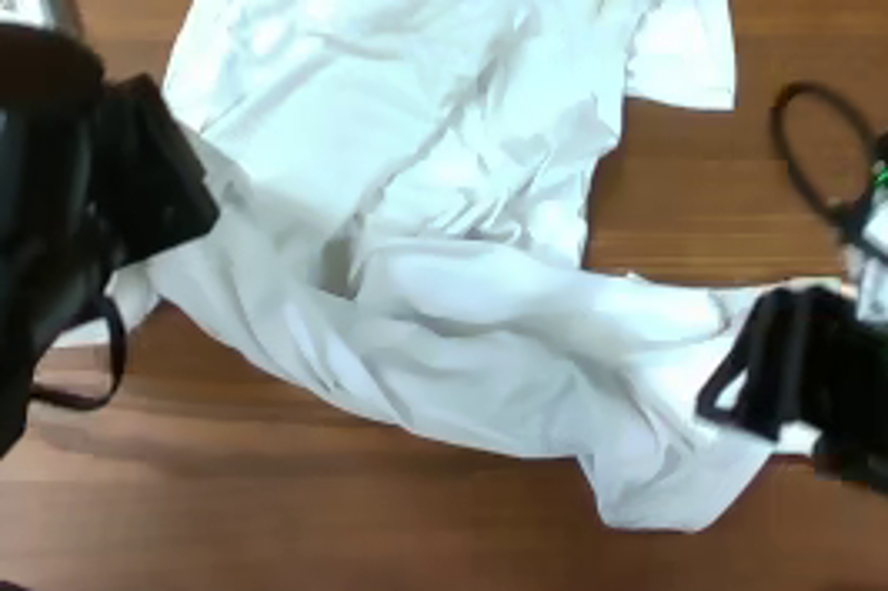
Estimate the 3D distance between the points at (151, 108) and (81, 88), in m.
0.100
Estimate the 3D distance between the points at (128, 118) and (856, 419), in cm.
32.8
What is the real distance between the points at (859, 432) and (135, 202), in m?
0.317
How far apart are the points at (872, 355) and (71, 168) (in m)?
0.344
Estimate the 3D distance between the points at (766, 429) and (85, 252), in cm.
29.9
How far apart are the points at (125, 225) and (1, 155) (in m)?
0.125
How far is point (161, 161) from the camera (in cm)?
59.8
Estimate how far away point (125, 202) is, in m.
0.593
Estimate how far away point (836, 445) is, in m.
0.665
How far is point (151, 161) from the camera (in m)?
0.599
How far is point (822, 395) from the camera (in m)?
0.644
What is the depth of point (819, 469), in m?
0.750
